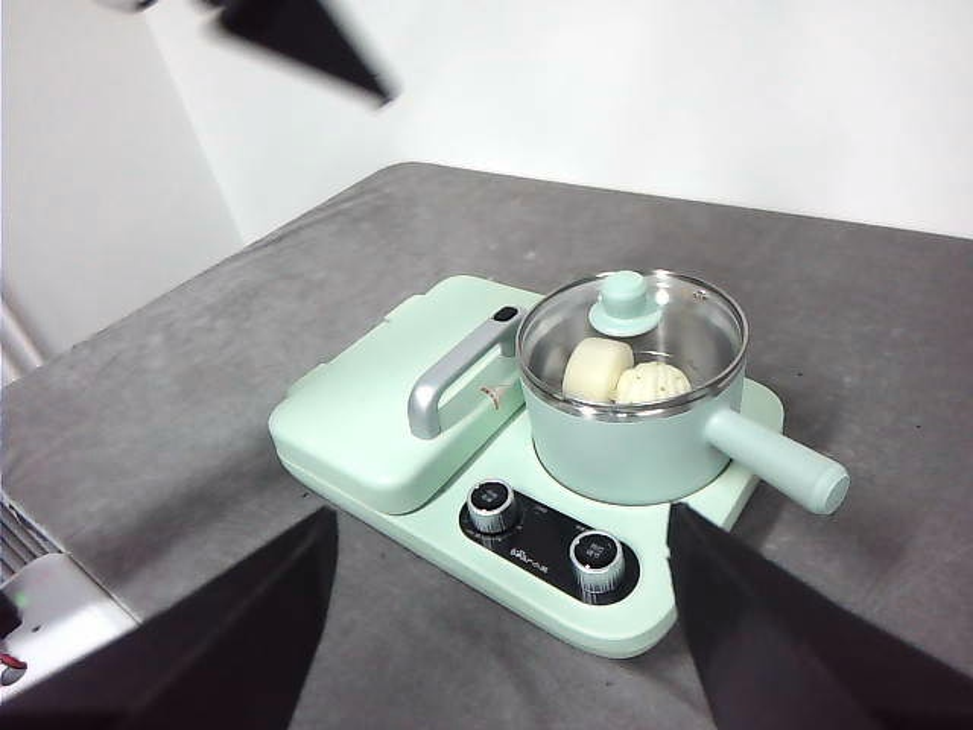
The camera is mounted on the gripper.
Input: Along the approach direction, how far is the smooth block past the fingertips, in cm? Answer in JSON.
Output: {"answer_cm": 34.9}
Input: How far forward until the jaws are level with the ridged dome, in cm? Answer in JSON.
Output: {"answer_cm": 32.5}
Input: Lateral shift needed to align the end effector with the steamer, in cm? Answer in JSON. Count left as positive.
Output: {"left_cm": -8.2}
Input: Which way is the smooth block from the gripper, left or right? Answer in JSON.
Output: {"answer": "right"}
Input: How far ahead of the fingertips, along the gripper's axis, is the steamer, in cm? Answer in JSON.
Output: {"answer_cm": 27.7}
Input: Where's the ridged dome relative to the claw, left or right? Answer in JSON.
Output: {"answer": "right"}
